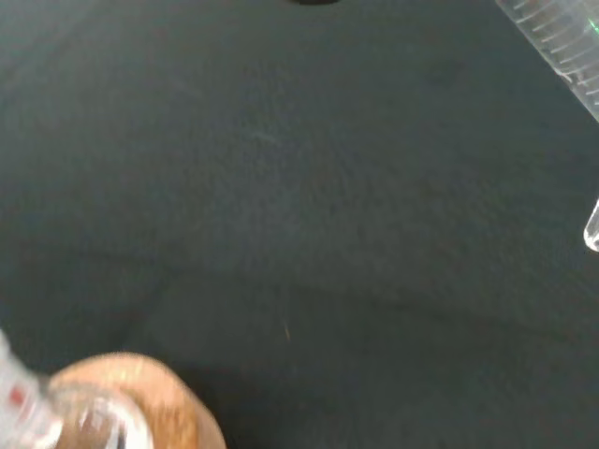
How far into the scene is the point at <360, 320>, counting from the camera? Answer: 22.9 centimetres
How far into the scene is the point at <395, 267>, counting from the camera? Answer: 24.1 centimetres
How far into the scene is the point at <90, 325>, counting from the camera? Answer: 26.1 centimetres
How far into the scene is the point at <558, 307>, counting from the camera? Answer: 21.3 centimetres
How far into the scene is the point at <501, 274>, counting from the camera? Answer: 22.7 centimetres
How far into the scene is the point at <351, 251>, counting from the camera? Answer: 25.2 centimetres
